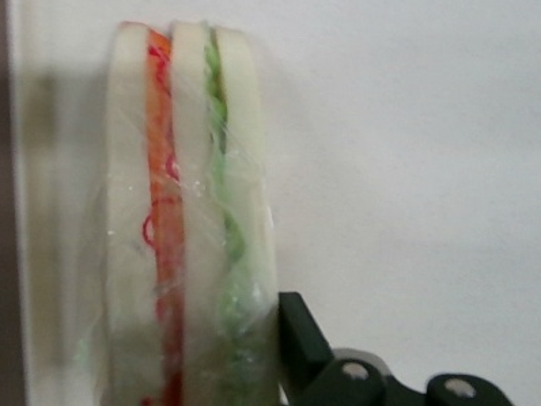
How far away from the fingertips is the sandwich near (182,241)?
3.5 cm
